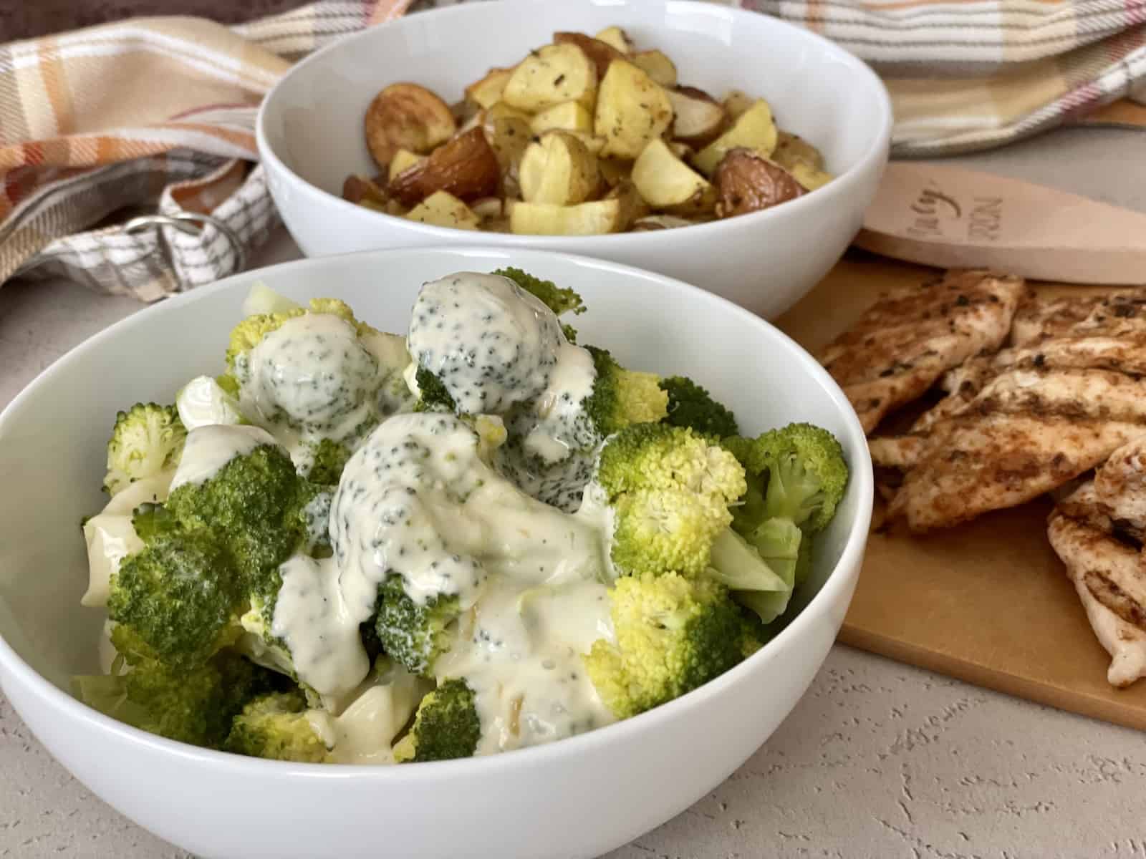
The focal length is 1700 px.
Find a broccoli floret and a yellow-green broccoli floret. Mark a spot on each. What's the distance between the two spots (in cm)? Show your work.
Broccoli floret: at (175, 691), depth ≈ 40.1 cm
Yellow-green broccoli floret: at (667, 641), depth ≈ 39.1 cm
Gap across the image ≈ 11.6 cm
Depth gap = 40.1 − 39.1 = 1.0 cm
Distance = √(gap across the image² + depth gap²) = √(11.6² + 1.0²) = 11.6 cm
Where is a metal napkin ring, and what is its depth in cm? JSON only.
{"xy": [190, 229], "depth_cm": 61.2}
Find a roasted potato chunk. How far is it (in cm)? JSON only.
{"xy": [566, 219], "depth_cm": 52.6}
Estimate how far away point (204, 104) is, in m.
0.69
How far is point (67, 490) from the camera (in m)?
0.45
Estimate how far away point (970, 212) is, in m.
0.62
